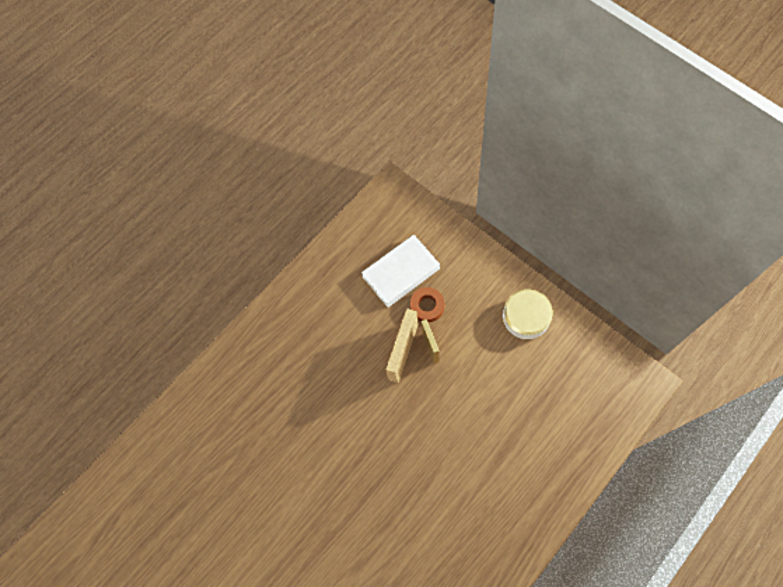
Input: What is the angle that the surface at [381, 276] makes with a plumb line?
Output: 90 degrees
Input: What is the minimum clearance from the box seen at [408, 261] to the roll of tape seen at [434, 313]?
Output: 13 millimetres
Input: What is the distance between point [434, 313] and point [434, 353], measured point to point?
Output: 99 millimetres
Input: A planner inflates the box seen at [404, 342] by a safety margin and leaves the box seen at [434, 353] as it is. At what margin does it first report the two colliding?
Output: 13 millimetres
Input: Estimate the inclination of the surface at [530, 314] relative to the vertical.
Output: 90 degrees
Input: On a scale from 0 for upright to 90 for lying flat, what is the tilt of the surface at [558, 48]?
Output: 0 degrees
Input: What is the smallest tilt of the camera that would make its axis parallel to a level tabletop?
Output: 69 degrees
